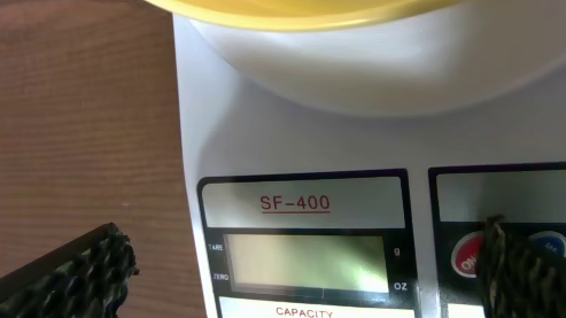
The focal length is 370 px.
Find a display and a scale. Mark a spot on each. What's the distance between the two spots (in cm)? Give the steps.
Display: pixel (277, 262), depth ≈ 11.8 cm
Scale: pixel (341, 202), depth ≈ 10.9 cm
Offset across the image ≈ 2.9 cm
Depth offset = 11.8 - 10.9 = 0.9 cm
Distance = √(offset across the image² + depth offset²) = √(2.9² + 0.9²) = 3.0 cm
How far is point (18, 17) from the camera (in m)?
0.183
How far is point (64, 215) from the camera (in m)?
0.172
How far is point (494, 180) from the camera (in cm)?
9.5
